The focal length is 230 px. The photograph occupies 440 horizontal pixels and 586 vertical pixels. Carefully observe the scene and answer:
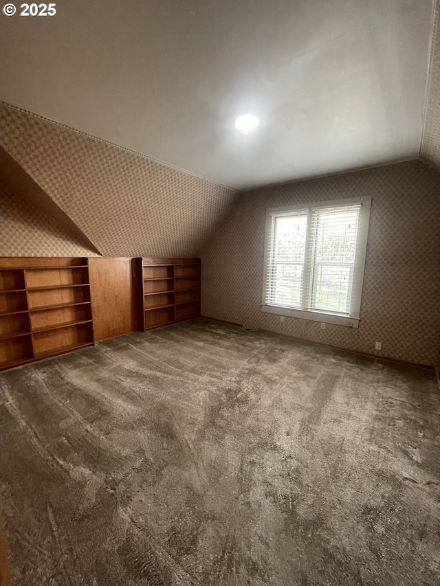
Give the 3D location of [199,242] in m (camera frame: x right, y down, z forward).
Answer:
(-0.43, -1.07, 4.86)

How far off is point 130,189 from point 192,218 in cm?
131

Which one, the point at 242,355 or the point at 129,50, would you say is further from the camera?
the point at 242,355

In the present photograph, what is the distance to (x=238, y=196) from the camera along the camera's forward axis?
430 centimetres

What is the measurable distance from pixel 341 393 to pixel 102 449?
7.36ft

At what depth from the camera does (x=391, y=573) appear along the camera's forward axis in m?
1.03

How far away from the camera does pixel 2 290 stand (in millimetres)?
2756

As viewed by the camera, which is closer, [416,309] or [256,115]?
[256,115]

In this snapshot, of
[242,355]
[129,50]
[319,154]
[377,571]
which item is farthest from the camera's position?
[242,355]

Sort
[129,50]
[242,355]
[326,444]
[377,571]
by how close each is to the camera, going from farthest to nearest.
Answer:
[242,355] > [326,444] > [129,50] > [377,571]

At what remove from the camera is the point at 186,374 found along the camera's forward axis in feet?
9.11

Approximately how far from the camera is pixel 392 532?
1.19 meters

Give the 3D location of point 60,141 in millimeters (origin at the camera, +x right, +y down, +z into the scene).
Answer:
(-1471, -1405, 2135)

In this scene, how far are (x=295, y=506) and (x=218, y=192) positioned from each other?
3.93 m

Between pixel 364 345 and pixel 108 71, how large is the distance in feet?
13.0

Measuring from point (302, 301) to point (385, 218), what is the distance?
159 centimetres

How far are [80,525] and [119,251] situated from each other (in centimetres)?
338

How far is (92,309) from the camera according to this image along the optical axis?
3.62m

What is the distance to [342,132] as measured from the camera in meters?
2.20

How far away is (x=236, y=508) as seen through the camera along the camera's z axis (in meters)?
1.29

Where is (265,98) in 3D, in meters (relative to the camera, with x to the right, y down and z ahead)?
(0.33, -1.44, 1.70)

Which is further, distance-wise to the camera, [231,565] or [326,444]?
[326,444]

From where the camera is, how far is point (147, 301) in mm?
4434
